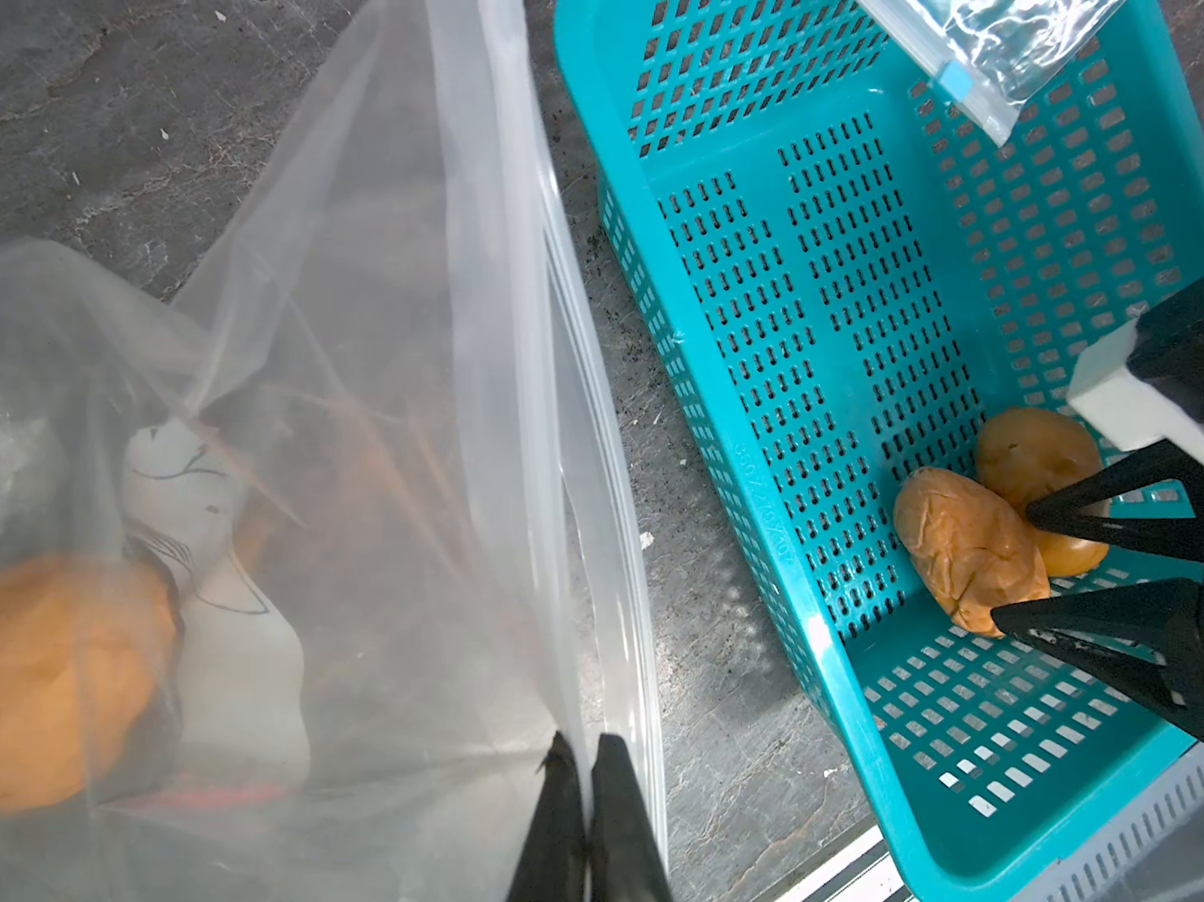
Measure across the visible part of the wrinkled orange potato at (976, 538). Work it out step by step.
Actual size: about 5.6 cm
Endpoints: (924, 581), (1013, 509)
Size in the image = sqrt((1013 - 924)^2 + (581 - 509)^2) = 114 px
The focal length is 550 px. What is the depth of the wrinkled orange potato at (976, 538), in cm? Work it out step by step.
Depth = focal length * actual size / size in the image = 550 * 5.6 / 114 = 27.0 cm
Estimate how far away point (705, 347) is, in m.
0.18
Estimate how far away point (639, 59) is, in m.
0.21
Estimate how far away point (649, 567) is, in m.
0.29
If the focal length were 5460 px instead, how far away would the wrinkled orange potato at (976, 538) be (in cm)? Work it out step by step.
Depth = focal length * actual size / size in the image = 5460 * 5.6 / 114 = 268.2 cm
